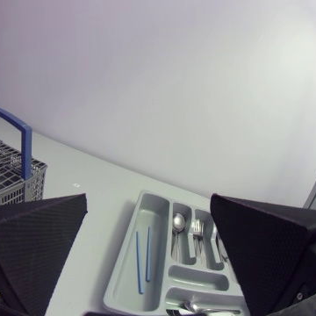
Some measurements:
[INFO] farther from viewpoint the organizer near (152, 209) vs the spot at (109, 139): the spot at (109, 139)
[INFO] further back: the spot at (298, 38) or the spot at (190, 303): the spot at (298, 38)
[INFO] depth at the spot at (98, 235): 15.7 in
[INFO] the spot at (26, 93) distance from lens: 30.6 in
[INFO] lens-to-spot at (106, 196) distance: 22.2 in
